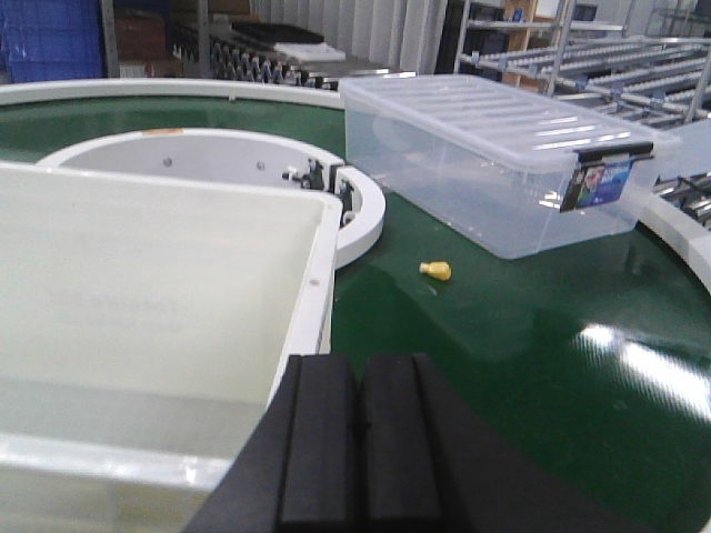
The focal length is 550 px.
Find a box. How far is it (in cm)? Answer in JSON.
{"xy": [529, 172], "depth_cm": 78.8}
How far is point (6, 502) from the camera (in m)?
0.214
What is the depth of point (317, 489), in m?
0.082
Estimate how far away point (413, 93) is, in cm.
108.2
